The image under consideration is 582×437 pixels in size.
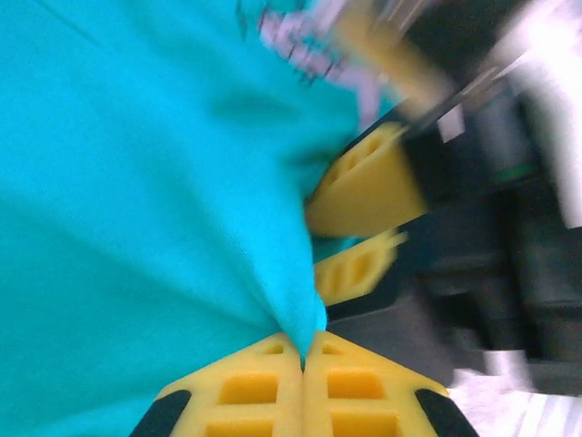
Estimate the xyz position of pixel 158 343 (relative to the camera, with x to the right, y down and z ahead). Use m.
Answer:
(-0.055, 0.050, 0.142)

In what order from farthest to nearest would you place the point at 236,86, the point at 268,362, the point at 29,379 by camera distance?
the point at 236,86
the point at 29,379
the point at 268,362

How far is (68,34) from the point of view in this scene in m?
0.148

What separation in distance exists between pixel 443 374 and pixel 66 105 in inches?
6.73

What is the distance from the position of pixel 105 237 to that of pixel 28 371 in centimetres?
5.5

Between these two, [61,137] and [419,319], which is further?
[61,137]

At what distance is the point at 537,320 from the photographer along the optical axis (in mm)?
78

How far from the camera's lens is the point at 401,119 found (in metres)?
0.132

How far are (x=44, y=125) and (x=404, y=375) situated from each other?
155 mm

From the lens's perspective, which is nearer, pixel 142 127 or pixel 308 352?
pixel 308 352

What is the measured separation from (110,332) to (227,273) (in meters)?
0.052

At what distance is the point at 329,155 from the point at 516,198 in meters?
0.097

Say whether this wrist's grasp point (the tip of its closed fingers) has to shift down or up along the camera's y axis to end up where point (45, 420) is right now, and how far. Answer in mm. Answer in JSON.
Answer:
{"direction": "down", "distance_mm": 39}

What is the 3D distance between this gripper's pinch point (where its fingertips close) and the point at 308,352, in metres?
0.017

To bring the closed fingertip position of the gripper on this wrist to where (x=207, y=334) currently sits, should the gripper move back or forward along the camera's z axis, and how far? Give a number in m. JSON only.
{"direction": "forward", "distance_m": 0.051}

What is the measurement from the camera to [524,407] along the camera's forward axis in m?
0.257

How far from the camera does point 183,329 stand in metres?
0.143

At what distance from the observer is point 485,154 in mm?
97

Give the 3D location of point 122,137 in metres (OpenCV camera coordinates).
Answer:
(-0.071, -0.034, 0.145)

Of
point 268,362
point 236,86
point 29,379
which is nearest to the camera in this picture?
point 268,362

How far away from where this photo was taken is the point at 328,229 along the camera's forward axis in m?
0.168

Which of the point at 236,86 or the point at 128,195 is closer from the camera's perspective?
the point at 128,195

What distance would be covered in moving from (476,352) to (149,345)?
0.388 feet

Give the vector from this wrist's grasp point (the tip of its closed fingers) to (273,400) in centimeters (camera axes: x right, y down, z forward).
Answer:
(-0.6, 0.1, -2.2)

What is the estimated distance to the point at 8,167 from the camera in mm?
130

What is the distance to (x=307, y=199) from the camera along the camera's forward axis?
0.538ft

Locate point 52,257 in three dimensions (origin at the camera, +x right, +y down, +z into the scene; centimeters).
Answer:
(-9.1, 1.4, 13.3)
